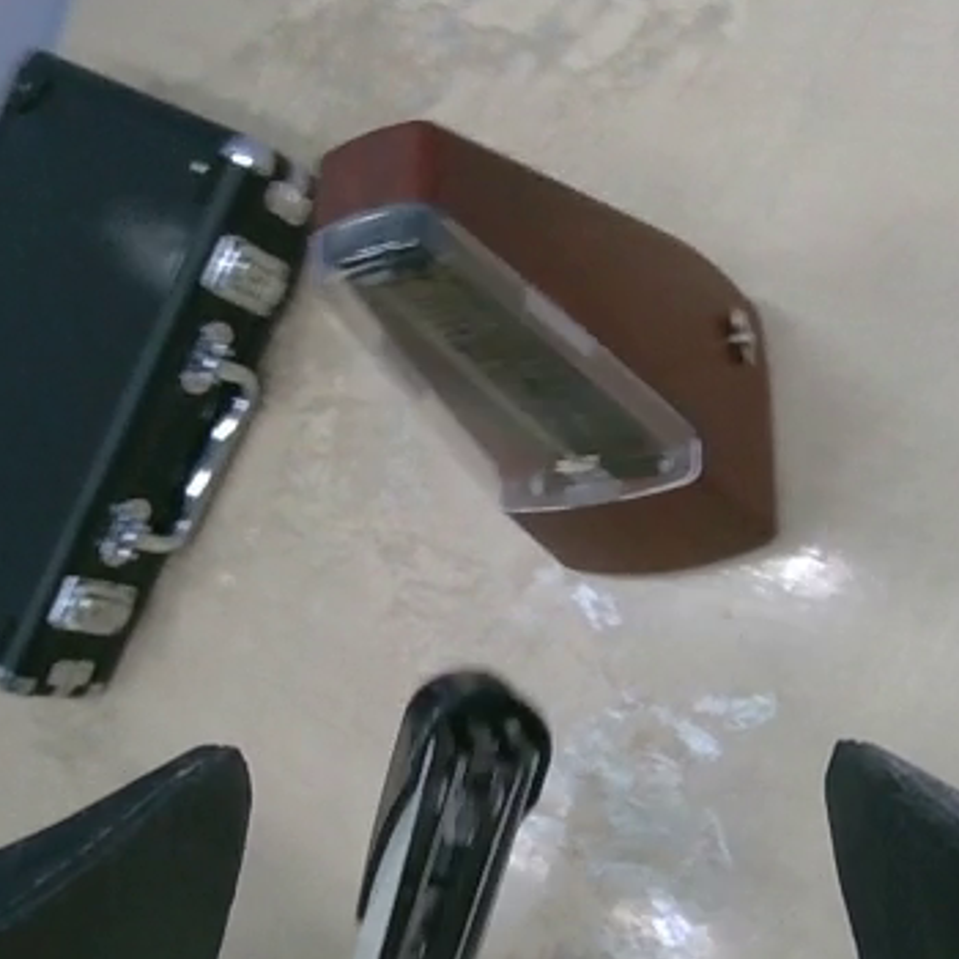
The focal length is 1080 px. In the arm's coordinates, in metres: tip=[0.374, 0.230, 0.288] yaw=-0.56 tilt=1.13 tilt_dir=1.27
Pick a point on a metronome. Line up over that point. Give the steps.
Metronome: pixel (571, 332)
Where the gripper would land: (907, 810)
Gap right in the picture ~ -0.056 m
Gap up in the picture ~ 0.130 m
Picture right, in the arm's axes = (cos(yaw), sin(yaw)) = (cos(-0.56), sin(-0.56)) = (0.847, -0.531)
Picture up, in the arm's axes = (-sin(yaw), cos(yaw)) = (0.531, 0.847)
Move = gap right * picture right + gap up * picture up = -0.056 * (0.847, -0.531) + 0.130 * (0.531, 0.847) = (0.022, 0.140) m
Target = tip + move = (0.374, 0.230) + (0.022, 0.140) = (0.396, 0.370) m
Distance to move = sqrt(0.022**2 + 0.140**2) = 0.142 m
Lined up to begin with (within 0.02 m)? 0.142 >= 0.02, so no
